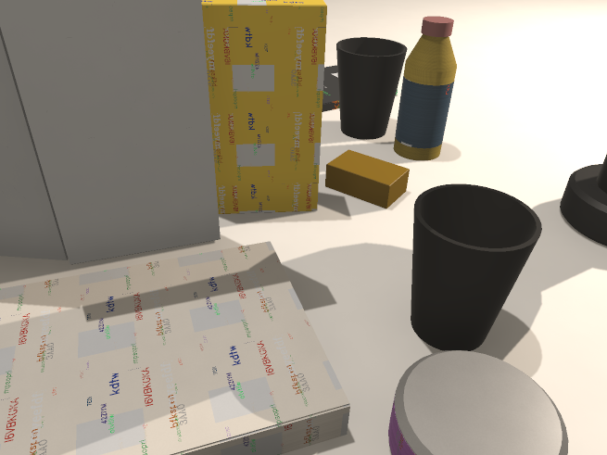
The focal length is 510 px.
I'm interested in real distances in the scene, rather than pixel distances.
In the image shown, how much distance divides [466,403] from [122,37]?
291mm

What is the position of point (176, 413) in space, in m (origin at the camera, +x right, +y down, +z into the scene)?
(-0.065, 0.095, 0.262)

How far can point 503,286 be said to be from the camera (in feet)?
0.974

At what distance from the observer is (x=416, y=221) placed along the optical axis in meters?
0.302

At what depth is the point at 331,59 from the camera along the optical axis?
2.838 ft

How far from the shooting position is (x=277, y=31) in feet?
1.241

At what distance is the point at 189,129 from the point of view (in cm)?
36.6

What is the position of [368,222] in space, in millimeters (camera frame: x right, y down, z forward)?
(58, -4, 458)

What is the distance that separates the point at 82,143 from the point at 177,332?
14.6 cm

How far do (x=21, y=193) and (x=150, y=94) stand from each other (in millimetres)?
122

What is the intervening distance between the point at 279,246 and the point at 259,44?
159mm

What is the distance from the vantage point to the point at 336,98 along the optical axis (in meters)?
0.682

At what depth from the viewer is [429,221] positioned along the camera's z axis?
1.101 ft

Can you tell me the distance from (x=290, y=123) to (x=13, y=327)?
0.804ft

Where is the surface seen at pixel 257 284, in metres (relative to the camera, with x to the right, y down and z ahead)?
(-0.031, 0.038, 0.346)

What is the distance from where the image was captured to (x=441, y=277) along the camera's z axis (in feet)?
0.980

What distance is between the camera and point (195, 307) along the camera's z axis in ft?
1.070

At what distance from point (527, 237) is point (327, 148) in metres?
0.310
